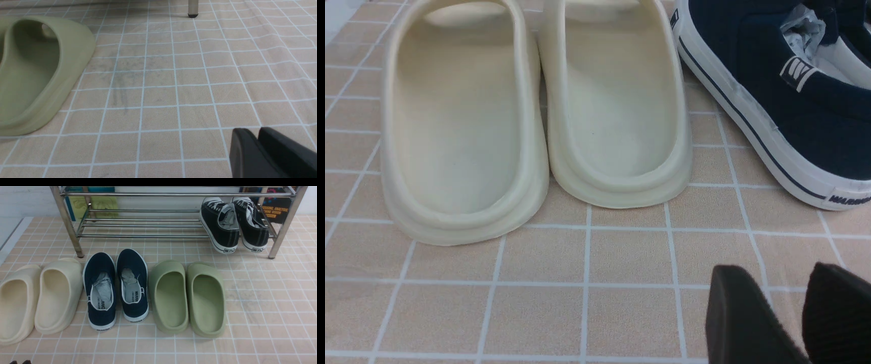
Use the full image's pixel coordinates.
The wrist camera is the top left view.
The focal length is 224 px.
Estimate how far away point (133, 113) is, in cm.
29.7
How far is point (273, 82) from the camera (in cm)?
32.2
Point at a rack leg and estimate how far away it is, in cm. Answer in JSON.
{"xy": [193, 8], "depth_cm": 47.5}
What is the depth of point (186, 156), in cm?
24.6
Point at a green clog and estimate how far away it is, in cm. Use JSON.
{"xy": [37, 74], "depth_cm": 33.6}
